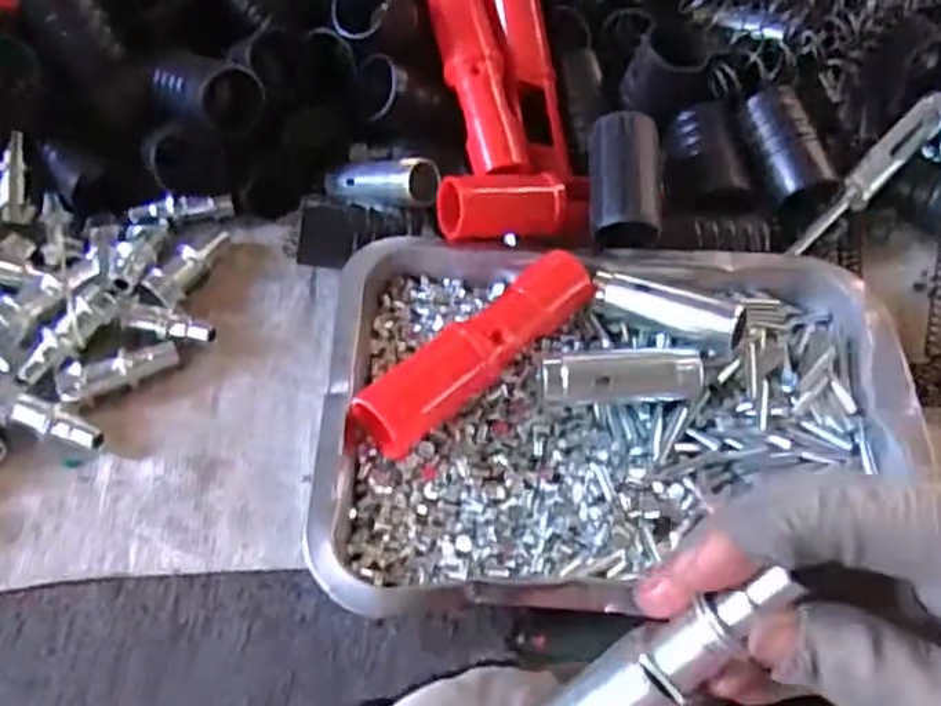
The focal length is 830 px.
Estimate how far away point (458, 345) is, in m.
0.352
